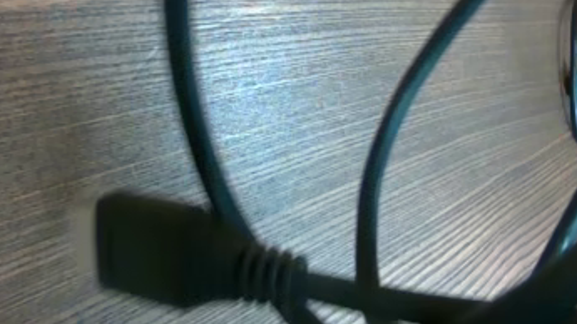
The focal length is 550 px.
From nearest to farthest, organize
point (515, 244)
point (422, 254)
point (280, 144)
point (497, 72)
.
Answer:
point (280, 144) < point (422, 254) < point (497, 72) < point (515, 244)

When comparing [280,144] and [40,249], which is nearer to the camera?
[40,249]

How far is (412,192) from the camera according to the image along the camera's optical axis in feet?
0.894

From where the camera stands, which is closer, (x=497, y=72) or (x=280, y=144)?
(x=280, y=144)

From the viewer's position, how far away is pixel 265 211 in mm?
199

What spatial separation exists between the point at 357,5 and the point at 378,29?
18 mm

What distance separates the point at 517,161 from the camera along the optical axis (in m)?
0.371

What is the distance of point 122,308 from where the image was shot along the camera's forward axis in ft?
0.523

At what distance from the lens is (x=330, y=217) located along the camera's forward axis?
0.744 ft

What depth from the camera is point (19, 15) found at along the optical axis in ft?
0.447

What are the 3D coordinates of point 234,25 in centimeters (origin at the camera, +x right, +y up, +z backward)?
(-1.8, 4.7, -18.6)

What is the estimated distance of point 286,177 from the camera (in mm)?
207

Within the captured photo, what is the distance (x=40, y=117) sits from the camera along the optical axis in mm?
141

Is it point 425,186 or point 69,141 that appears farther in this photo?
point 425,186

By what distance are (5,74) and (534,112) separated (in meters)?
0.356

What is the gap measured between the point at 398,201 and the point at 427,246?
0.039m

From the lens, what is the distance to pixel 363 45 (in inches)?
9.42

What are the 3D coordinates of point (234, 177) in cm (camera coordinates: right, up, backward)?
(-1.8, -0.6, -18.9)

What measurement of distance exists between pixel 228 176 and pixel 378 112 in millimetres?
93

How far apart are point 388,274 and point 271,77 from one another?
118mm

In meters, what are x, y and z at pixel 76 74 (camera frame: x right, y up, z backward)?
(-0.057, 0.024, -0.147)

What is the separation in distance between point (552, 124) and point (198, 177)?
34.1cm

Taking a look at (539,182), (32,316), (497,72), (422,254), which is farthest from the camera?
(539,182)
